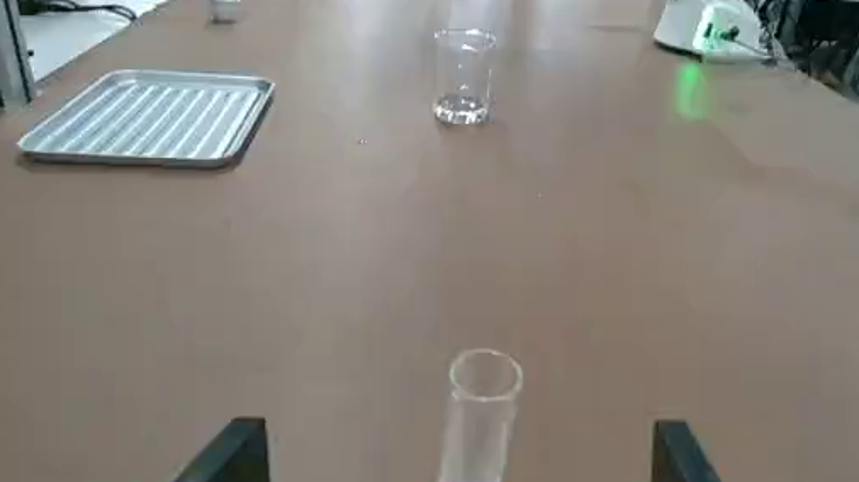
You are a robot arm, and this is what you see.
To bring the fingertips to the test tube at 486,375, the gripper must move 5 millimeters right, 7 millimeters up and 15 millimeters forward.
